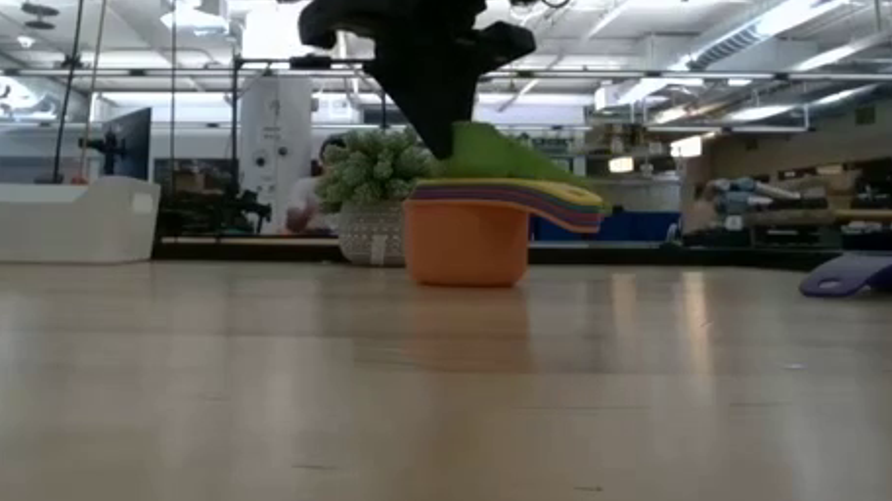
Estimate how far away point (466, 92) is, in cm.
41.8
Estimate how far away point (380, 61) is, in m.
0.40
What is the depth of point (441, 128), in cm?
40.0
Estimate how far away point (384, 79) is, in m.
0.42
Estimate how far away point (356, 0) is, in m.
0.35
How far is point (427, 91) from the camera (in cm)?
40.0
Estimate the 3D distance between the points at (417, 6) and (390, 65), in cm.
4.0
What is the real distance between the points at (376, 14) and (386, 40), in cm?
4.6
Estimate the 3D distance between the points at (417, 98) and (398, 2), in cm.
6.8
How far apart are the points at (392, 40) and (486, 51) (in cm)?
6.7
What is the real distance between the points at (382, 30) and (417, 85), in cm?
4.3
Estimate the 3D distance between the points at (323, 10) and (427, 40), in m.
0.07
